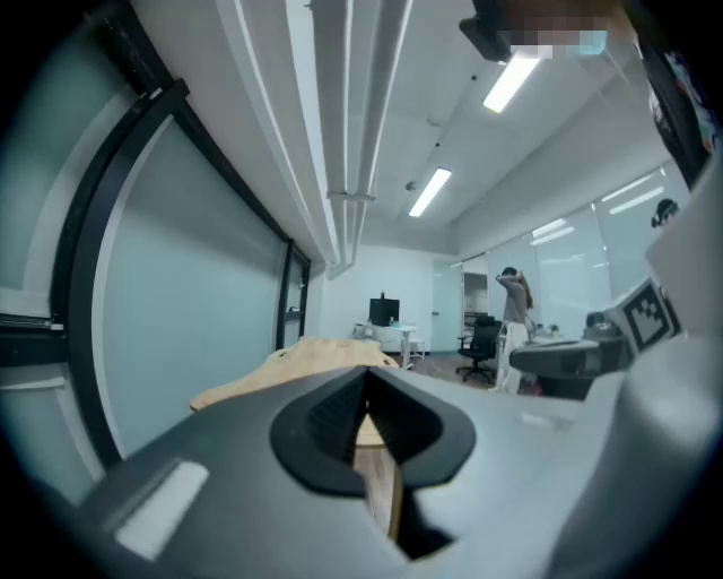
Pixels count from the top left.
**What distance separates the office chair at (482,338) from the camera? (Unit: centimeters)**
259.3 cm

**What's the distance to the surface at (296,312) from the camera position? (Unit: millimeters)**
2272 mm

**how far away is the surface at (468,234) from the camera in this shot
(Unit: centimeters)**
374.1 cm

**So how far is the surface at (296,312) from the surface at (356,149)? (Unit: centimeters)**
251.2 cm

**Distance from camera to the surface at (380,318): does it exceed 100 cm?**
yes

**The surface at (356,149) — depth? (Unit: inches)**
82.7 in

